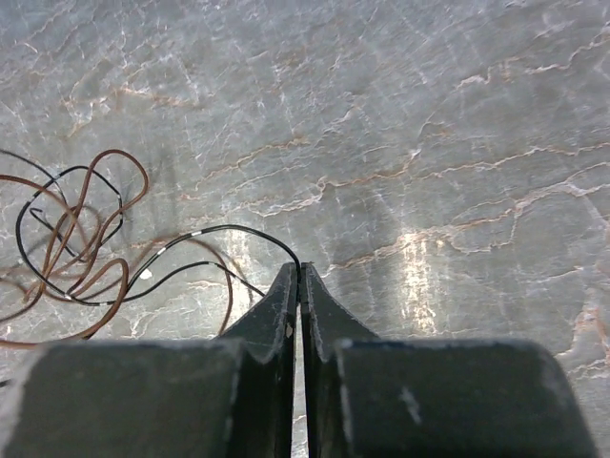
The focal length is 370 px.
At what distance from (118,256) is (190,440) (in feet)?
0.65

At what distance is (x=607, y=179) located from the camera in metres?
0.17

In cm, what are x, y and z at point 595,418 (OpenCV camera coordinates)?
(2.4, 1.6, 3.0)

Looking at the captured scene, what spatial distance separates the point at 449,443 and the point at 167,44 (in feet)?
0.74

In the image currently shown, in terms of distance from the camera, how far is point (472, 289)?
6.97 inches

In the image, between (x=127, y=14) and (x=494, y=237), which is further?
(x=127, y=14)

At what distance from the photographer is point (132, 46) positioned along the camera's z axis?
0.673 feet

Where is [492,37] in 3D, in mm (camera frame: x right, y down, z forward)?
(89, -90, 173)

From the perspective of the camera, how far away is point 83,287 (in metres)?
0.21

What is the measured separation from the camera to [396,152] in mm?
182

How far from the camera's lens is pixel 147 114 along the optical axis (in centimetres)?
20.4

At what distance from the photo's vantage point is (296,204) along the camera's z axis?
19.1cm

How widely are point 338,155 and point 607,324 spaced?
0.479 feet

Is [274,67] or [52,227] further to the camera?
[52,227]

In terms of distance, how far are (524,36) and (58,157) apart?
0.25 meters

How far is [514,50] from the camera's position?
6.76 inches

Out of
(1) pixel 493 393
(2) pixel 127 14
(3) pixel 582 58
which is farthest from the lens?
(2) pixel 127 14
